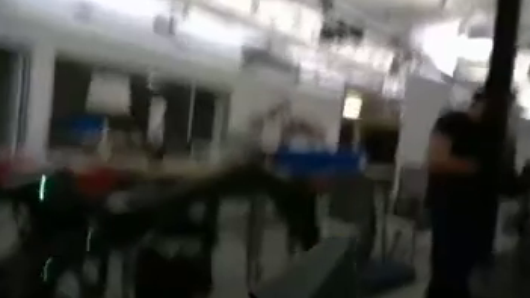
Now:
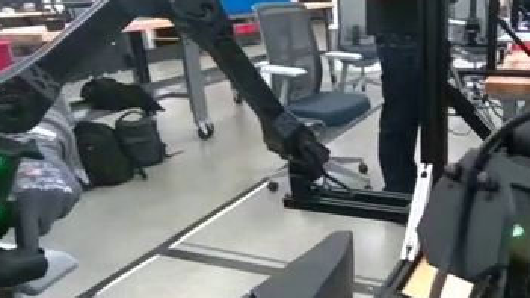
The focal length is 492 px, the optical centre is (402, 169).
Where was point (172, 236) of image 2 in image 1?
out of view
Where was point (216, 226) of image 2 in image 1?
out of view
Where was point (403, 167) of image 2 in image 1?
out of view
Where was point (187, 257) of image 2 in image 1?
out of view
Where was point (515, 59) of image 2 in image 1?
out of view
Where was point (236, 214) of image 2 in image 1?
out of view
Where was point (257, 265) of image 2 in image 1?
out of view
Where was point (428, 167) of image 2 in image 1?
out of view
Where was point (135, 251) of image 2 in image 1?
out of view
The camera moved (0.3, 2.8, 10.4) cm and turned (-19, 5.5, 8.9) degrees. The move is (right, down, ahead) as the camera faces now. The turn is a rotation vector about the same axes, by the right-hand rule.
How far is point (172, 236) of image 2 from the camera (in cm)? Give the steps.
In image 1: out of view, so can't triangulate
Depth ≈ 256.4 cm
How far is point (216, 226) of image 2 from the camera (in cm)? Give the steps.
In image 1: out of view, so can't triangulate
Depth ≈ 265.6 cm
